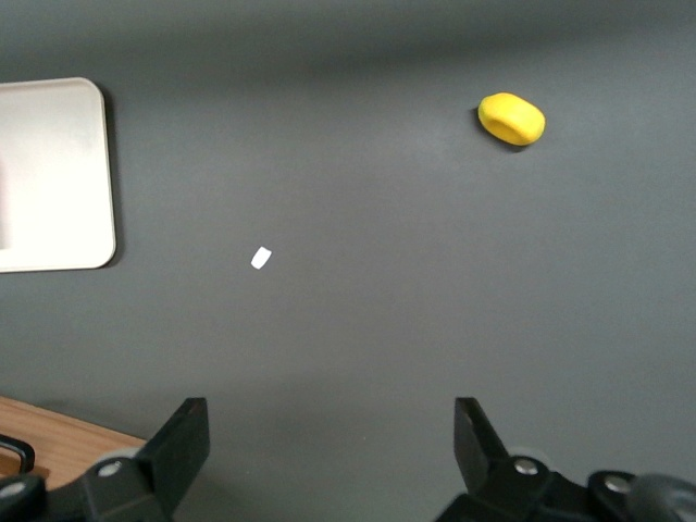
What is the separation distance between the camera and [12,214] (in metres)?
0.605

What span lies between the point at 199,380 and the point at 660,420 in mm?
634

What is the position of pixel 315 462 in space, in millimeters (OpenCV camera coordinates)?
(-52, 284, 590)

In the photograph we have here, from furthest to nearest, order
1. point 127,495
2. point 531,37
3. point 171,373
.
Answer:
1. point 171,373
2. point 531,37
3. point 127,495

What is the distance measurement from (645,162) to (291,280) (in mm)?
494

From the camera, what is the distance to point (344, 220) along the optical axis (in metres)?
0.575

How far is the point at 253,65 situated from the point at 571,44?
0.424m

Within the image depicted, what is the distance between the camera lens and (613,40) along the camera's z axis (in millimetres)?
539

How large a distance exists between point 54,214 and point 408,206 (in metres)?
0.506

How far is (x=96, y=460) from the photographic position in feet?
1.836

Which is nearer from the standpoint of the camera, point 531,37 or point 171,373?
point 531,37

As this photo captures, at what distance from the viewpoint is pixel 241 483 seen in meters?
0.597

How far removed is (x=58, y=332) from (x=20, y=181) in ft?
0.746

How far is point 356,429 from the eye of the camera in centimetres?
58.4

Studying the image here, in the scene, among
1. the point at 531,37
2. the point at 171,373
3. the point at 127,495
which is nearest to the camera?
the point at 127,495

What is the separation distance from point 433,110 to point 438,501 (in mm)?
538

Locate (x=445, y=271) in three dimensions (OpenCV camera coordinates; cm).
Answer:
(12.5, 1.3, 56.7)

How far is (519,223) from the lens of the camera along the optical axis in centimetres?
55.8

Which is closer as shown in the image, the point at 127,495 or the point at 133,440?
the point at 127,495

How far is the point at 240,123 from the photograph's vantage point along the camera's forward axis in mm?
580

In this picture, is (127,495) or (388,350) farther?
(388,350)

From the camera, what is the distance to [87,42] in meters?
0.591

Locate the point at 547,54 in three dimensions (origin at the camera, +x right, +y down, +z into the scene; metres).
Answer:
(0.256, -0.272, 0.545)
